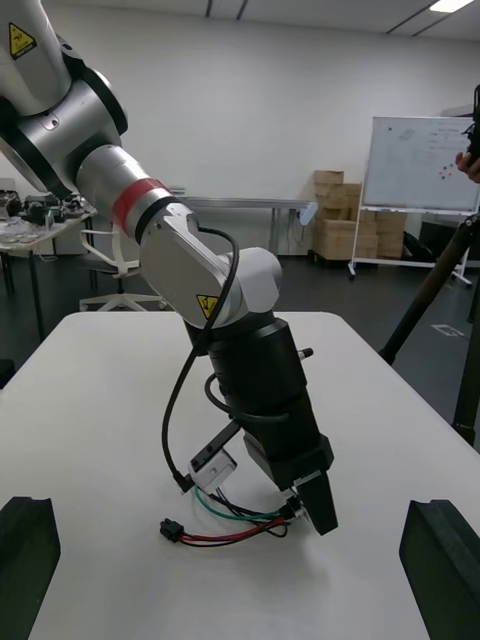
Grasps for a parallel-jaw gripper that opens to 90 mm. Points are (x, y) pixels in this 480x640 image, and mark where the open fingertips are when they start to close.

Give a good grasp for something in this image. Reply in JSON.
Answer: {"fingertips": [[157, 546], [183, 521]]}

